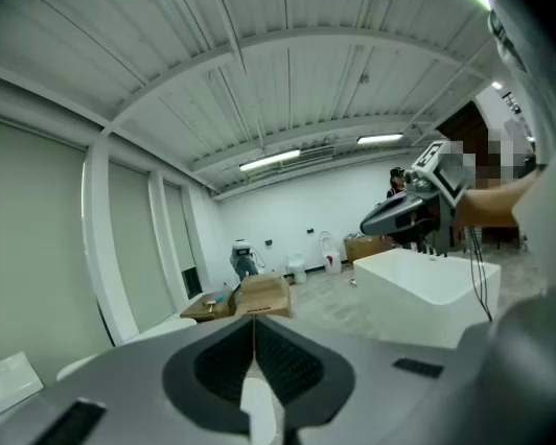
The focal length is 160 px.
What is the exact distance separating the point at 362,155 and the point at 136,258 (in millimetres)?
5103

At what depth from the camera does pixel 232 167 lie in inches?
127.29

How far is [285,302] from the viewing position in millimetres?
1464

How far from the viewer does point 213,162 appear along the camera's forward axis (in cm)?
253.1

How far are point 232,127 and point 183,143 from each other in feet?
2.563

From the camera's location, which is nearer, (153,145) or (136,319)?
(136,319)

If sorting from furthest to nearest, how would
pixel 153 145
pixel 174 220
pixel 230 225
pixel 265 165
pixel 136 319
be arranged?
pixel 230 225 → pixel 265 165 → pixel 174 220 → pixel 153 145 → pixel 136 319

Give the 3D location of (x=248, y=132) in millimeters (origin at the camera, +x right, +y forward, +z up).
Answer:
(-440, 2337, 1458)

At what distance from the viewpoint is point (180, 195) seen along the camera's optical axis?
2.627 metres

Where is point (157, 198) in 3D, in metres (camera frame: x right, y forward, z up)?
(-1.658, 1.815, 0.366)

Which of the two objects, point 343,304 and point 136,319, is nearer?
point 136,319

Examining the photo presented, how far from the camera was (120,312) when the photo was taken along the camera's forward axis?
2.732ft

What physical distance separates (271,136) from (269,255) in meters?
2.710

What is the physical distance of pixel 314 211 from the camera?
4.024 meters

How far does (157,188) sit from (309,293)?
9.672 feet

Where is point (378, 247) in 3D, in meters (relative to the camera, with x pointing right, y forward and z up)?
(2.151, 3.098, -0.480)

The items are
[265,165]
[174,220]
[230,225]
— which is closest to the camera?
[174,220]

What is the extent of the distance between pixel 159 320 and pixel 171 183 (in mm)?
2244

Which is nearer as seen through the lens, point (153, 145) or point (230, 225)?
point (153, 145)

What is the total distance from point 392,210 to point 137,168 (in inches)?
100.96

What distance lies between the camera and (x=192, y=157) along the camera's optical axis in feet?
7.992

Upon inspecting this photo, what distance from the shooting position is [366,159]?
400.7cm

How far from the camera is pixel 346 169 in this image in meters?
4.109
